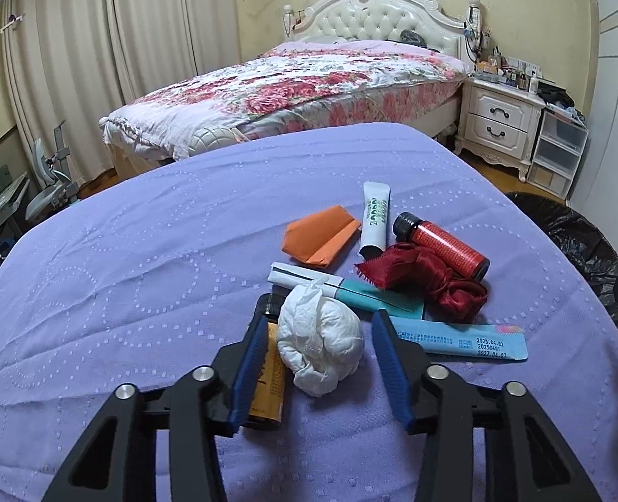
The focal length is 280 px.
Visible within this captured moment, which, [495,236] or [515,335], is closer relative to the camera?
[515,335]

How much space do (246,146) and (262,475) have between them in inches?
14.17

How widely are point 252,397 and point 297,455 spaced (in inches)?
1.94

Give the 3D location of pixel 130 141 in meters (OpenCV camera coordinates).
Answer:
(-0.609, -0.370, 0.736)

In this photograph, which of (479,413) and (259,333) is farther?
(259,333)

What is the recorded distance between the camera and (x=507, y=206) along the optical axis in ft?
0.663

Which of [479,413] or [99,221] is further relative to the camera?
[99,221]

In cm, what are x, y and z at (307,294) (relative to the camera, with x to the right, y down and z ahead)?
(-0.1, 1.9, 12.0)

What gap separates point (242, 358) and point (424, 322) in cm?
9.4

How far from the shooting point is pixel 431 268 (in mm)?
139

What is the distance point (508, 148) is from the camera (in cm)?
127.6

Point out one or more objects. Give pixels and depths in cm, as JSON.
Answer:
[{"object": "amber bottle", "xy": [271, 382], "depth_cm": 11.1}, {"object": "lilac-covered desk", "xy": [91, 274], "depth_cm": 20.3}, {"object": "crumpled white tissue", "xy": [321, 340], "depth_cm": 10.8}]

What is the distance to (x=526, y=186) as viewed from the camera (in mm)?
1289

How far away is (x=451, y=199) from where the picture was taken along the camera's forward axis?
8.50 inches

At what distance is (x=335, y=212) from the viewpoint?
19.7 cm

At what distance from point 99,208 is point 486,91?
1.821 m

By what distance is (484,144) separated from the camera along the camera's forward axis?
1.376 metres

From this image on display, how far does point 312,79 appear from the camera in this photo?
667 millimetres
